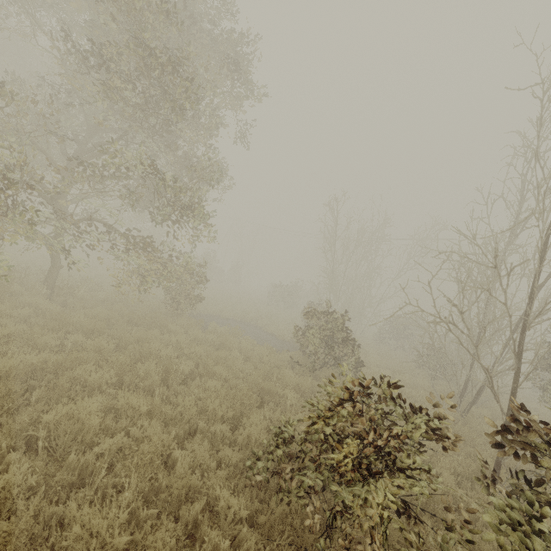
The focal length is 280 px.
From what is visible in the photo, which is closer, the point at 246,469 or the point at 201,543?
the point at 201,543

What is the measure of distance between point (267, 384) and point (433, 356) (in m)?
11.6

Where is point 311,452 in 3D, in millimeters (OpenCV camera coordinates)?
(467, 2314, 3604)

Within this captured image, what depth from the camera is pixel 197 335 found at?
10.1 meters

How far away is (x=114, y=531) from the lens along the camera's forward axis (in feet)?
9.12

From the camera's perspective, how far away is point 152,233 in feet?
80.9

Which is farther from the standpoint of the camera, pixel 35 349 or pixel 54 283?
pixel 54 283

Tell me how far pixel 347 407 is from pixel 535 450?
184cm

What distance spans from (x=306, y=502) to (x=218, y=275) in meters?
32.7

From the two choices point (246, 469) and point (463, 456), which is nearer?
point (246, 469)

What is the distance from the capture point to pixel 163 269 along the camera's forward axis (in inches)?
430

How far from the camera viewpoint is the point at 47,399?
15.0ft

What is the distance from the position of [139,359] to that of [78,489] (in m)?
3.95

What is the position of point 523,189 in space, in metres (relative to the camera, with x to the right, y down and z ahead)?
(9.00, -3.10, 9.98)

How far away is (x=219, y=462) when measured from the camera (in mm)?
4594

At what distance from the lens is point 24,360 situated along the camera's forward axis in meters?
4.96

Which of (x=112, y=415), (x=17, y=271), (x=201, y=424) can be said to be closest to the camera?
(x=112, y=415)

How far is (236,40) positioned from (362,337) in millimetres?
22273

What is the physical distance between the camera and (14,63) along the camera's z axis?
17.2m

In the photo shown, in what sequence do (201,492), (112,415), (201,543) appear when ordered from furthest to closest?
(112,415) > (201,492) > (201,543)

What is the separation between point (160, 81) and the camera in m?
7.54

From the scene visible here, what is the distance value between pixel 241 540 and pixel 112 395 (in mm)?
3521
